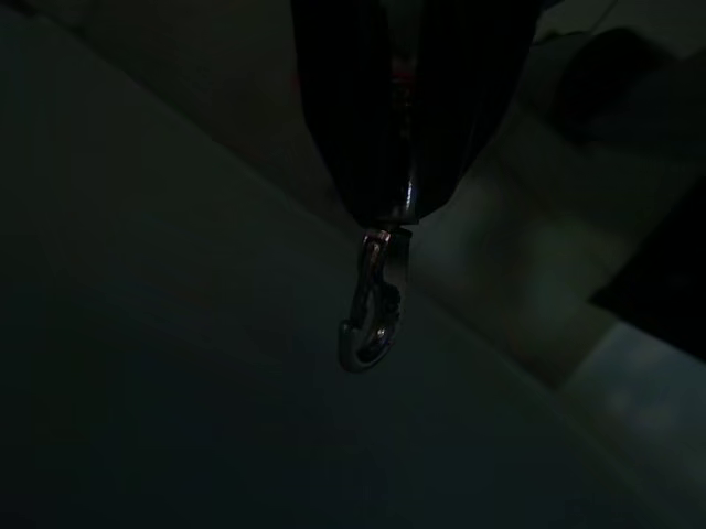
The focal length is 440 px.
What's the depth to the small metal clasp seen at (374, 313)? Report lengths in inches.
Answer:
3.9 inches.
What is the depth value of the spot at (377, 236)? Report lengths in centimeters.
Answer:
9.7 centimeters.
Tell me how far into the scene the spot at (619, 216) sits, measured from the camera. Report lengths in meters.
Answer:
0.841 meters.
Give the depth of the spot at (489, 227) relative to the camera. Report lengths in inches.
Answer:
32.2 inches.
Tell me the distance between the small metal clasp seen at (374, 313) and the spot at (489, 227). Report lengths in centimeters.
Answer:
76.6 centimeters.
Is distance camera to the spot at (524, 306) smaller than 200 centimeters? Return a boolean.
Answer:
True
